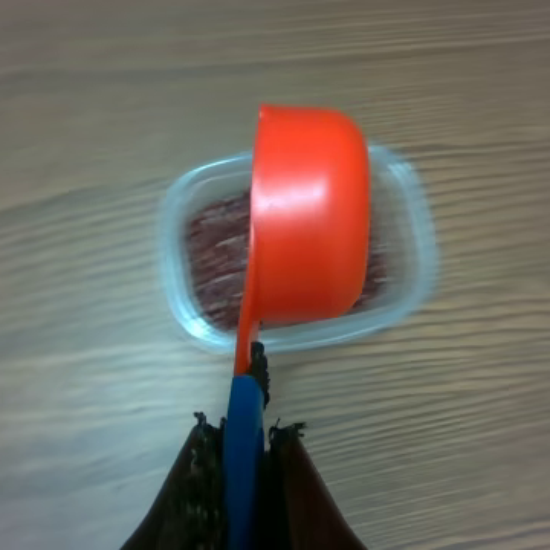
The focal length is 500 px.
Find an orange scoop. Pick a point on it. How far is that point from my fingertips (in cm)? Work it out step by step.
Where the fingertips would meet: at (258, 454), depth ≈ 9.5 cm
Orange scoop: at (310, 173), depth ≈ 11.5 cm
Ahead = object depth - fingertip depth = 11.5 - 9.5 = 2.0 cm
Right of the fingertips ≈ 1.2 cm
Down from the fingertips ≈ -5.8 cm
Straight-line distance = sqrt(ahead^2 + right^2 + down^2) = sqrt(2.0^2 + 1.2^2 + (-5.8)^2) = 6.3 cm
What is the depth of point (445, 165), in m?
0.389
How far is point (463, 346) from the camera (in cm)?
36.2
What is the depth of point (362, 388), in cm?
35.1
